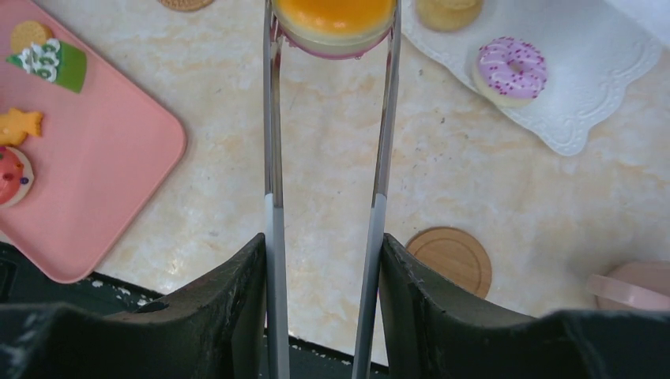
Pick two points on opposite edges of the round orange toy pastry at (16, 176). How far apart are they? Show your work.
Real size ~ 5.8 cm
Opposite edges: (16, 149), (16, 202)
Apparent size = 202 - 149 = 53 px
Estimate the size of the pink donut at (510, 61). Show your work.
Real size ~ 6.4 cm
Opposite edges: (477, 59), (547, 75)
Apparent size = sqrt((547 - 477)**2 + (75 - 59)**2) = 72 px
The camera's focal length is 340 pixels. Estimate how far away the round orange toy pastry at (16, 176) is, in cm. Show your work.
Distance from the camera = focal length * real size / apparent size = 340 * 5.8 / 53 = 37.2 cm
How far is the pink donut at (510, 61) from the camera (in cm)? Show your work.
Distance from the camera = focal length * real size / apparent size = 340 * 6.4 / 72 = 30.2 cm
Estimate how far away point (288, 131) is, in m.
0.37
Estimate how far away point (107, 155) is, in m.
0.38
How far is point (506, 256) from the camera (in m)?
0.34
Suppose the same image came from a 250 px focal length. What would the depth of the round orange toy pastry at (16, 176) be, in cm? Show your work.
Distance from the camera = focal length * real size / apparent size = 250 * 5.8 / 53 = 27.4 cm
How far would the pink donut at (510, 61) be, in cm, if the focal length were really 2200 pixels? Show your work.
Distance from the camera = focal length * real size / apparent size = 2200 * 6.4 / 72 = 195.6 cm
